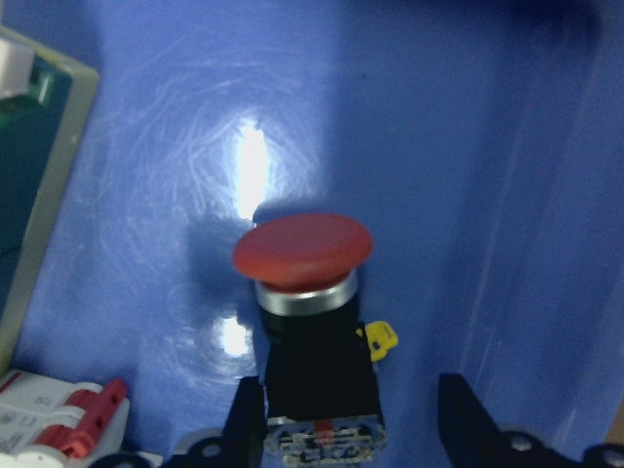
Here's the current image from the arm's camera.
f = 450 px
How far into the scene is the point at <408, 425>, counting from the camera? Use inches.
6.7 in

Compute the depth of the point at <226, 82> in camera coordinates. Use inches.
5.2 in

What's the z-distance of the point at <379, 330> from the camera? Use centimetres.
15.4 cm

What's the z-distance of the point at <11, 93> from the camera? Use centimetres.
9.2 cm

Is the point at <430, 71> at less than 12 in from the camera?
yes

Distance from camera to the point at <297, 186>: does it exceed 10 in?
no

